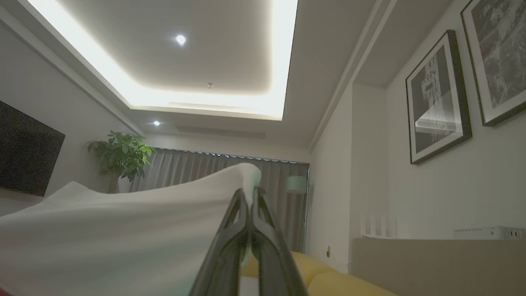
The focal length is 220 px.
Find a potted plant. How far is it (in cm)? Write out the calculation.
Position in the image: (122, 153)
Opposite edges: (110, 131), (133, 178)
Span in the image = sqrt((133 - 110)^2 + (178 - 131)^2) = 52 px
Real span ≈ 71.3 cm
Distance from the camera = focal length * real span / span in the image = 220 * 71.3 / 52 = 301.7 cm
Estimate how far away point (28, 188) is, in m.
2.058
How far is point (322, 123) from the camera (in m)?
2.735
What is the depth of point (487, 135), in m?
0.841
